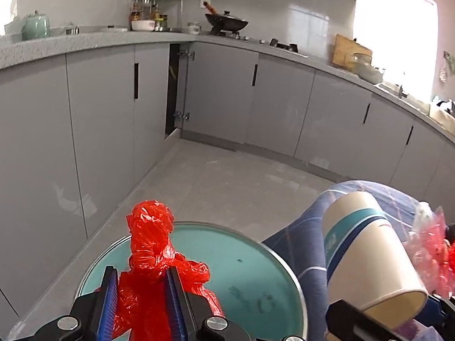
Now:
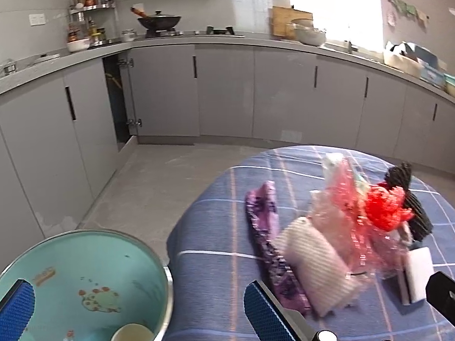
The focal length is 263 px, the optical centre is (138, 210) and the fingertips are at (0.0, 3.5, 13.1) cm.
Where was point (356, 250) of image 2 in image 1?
[440, 289]
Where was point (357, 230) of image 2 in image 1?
[442, 273]
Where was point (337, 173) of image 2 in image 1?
[427, 221]
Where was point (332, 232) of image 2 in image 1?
[423, 271]
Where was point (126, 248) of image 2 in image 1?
[245, 251]
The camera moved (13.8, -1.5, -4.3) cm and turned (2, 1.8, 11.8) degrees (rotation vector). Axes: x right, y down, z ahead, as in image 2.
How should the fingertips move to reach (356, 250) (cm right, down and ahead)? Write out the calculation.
Same point in image 1: (440, 289)
Lens distortion: too large to triangulate
Estimated depth ≈ 16.6 cm
Right of the camera ≈ 18.9 cm
Down from the camera ≈ 3.4 cm
Offset = (right, down, depth) - fingertips = (18.9, 3.4, 16.6) - (0.0, 3.5, 13.1) = (18.9, -0.1, 3.5) cm
If I closed now, would that point be between the fingertips? no
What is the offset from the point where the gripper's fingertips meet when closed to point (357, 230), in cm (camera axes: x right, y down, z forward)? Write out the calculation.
Same point in image 1: (442, 273)
Lens distortion: too large to triangulate
Estimated depth ≈ 17.3 cm
Right of the camera ≈ 19.6 cm
Down from the camera ≈ 1.8 cm
Offset = (right, down, depth) - fingertips = (19.6, 1.8, 17.3) - (0.0, 3.5, 13.1) = (19.6, -1.7, 4.2) cm
If I closed now, would that point be between the fingertips? no
